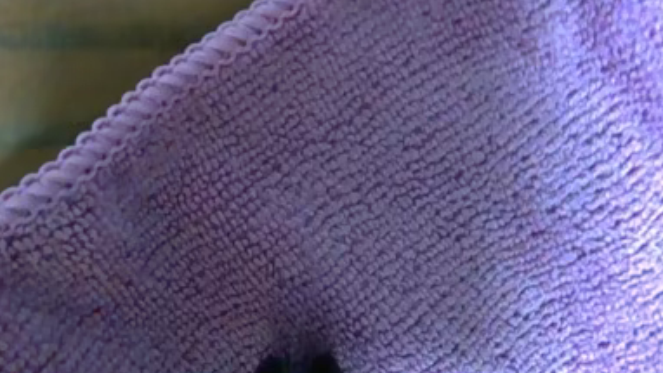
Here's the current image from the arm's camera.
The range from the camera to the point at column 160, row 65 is 8.2 cm.
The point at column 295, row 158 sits 9.9 cm from the camera.
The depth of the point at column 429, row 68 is 10.1 cm.
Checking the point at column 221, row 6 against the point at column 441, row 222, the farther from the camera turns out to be the point at column 441, row 222.
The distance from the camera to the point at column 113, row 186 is 9.0 cm.
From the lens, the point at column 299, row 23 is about 9.2 cm away.
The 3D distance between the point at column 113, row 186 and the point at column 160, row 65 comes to 2.2 cm.
